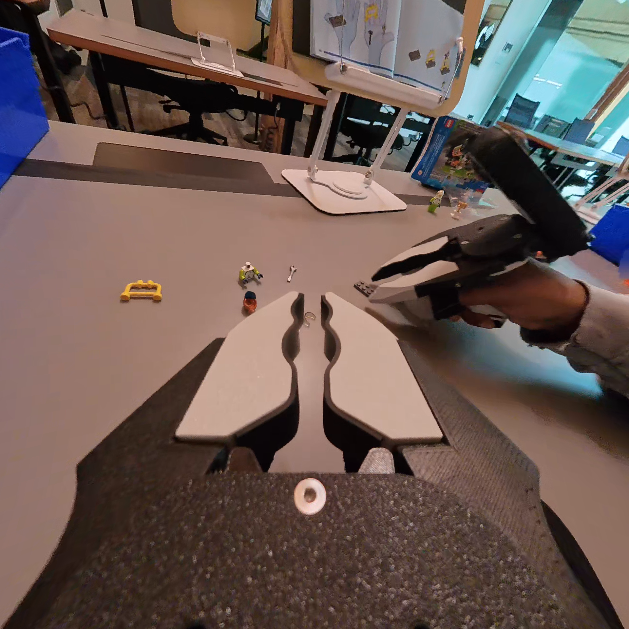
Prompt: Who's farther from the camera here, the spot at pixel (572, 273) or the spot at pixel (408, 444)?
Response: Probably the spot at pixel (572, 273).

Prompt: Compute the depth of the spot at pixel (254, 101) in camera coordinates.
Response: Approximately 1.44 m.

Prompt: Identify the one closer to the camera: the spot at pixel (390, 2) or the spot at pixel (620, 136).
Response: The nearer one is the spot at pixel (390, 2).

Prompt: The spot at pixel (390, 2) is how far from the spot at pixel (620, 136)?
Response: I get 6.52 m.

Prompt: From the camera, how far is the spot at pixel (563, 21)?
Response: About 4.15 m.

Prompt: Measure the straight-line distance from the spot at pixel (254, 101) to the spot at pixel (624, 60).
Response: Approximately 6.55 m.

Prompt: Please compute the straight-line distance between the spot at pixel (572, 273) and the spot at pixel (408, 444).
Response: They're about 0.69 m apart.

